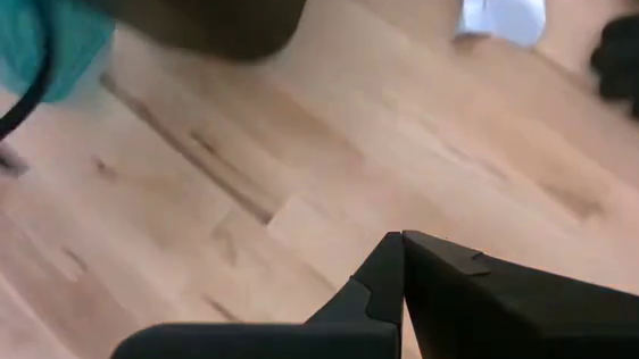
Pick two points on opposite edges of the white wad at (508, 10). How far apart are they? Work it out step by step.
Physical size ~ 5.4 cm
Edges: (461, 10), (545, 10)
Size in pixels = 545 - 461 = 84 px
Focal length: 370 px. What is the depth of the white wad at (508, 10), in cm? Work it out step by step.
Distance from the camera = focal length * physical size / size in pixels = 370 * 5.4 / 84 = 23.8 cm
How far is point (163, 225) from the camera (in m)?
0.284
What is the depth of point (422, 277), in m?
0.086
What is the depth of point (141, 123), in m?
0.296
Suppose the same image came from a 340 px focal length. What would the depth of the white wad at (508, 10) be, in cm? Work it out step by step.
Distance from the camera = focal length * physical size / size in pixels = 340 * 5.4 / 84 = 21.9 cm
